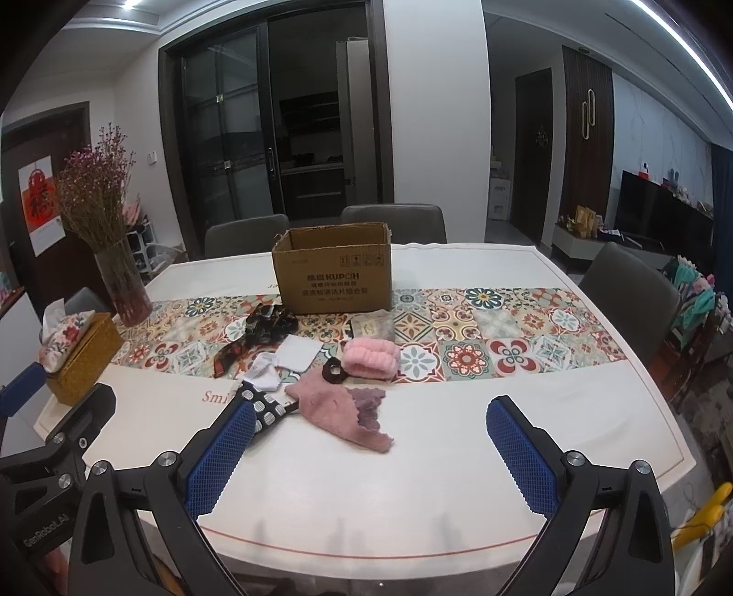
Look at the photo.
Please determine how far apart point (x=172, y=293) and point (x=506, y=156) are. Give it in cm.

approximately 400.9 centimeters

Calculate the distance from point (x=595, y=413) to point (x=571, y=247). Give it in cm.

approximately 237.4 centimeters

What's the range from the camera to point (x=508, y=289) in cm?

approximately 65.2 centimeters

